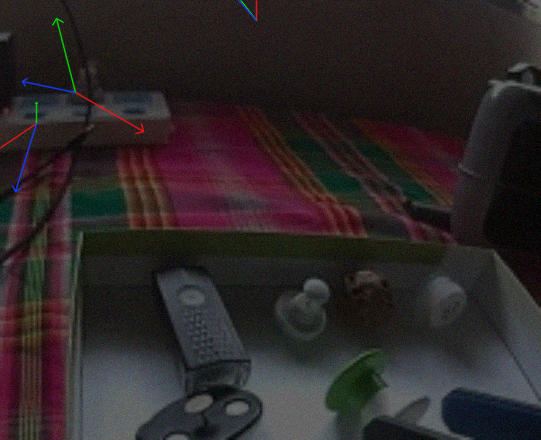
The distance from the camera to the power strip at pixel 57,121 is 38 cm.
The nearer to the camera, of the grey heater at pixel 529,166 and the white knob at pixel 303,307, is the white knob.
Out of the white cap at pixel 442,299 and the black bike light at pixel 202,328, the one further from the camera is the white cap.
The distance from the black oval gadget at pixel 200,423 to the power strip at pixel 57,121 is 30 cm.
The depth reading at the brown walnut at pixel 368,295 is 25 cm.
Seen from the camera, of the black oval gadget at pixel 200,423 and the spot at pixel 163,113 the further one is the spot at pixel 163,113.
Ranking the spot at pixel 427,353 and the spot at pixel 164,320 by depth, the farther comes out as the spot at pixel 427,353.
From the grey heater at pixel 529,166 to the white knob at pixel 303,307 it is 21 cm.
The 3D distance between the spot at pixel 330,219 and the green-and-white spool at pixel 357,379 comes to 17 cm.
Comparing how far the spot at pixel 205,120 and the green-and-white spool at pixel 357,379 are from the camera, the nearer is the green-and-white spool at pixel 357,379.
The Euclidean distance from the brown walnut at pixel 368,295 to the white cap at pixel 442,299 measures 5 cm.
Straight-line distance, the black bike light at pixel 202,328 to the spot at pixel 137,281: 6 cm.
